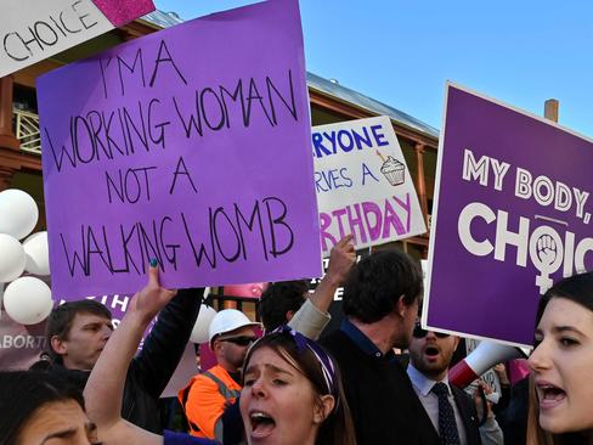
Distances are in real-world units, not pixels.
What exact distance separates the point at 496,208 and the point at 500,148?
0.66 ft

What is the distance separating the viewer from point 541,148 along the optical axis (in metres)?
2.59

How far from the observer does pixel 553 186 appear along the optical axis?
2.60 meters

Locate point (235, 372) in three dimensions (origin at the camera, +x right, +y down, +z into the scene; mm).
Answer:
(-356, 869, 4255)

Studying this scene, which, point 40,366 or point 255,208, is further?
point 40,366

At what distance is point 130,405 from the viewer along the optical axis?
7.69ft

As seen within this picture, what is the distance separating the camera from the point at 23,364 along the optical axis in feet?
18.7

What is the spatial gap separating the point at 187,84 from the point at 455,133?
0.86m

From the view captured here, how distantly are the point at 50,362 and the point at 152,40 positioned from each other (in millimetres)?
1598

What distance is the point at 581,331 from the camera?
1639mm

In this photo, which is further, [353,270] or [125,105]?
[353,270]

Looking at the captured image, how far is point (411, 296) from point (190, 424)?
160 cm

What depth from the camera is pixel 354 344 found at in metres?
2.53

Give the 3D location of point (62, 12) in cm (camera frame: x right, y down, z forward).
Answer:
(-66, -59, 204)

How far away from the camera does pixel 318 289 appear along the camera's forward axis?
256cm

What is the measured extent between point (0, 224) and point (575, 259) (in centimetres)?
523

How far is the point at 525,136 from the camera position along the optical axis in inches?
100

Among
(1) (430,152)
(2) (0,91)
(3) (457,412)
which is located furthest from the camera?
(1) (430,152)

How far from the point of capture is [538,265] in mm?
2511

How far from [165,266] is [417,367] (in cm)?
158

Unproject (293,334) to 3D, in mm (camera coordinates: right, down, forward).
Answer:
(-9, 326, 2138)

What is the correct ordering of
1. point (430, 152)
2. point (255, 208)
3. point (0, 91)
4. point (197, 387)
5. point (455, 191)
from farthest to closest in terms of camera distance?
1. point (430, 152)
2. point (0, 91)
3. point (197, 387)
4. point (455, 191)
5. point (255, 208)
